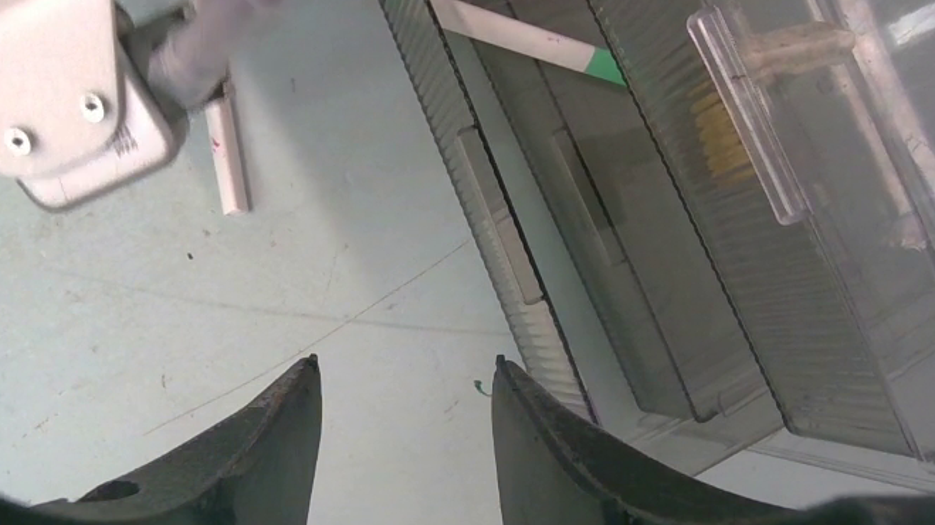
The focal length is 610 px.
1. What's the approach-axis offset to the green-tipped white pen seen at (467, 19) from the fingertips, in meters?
0.182 meters.
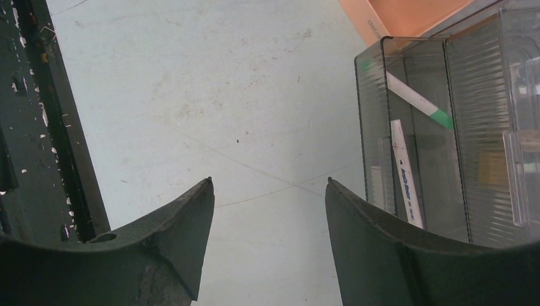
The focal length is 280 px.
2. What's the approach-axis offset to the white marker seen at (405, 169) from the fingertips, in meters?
0.082 meters.
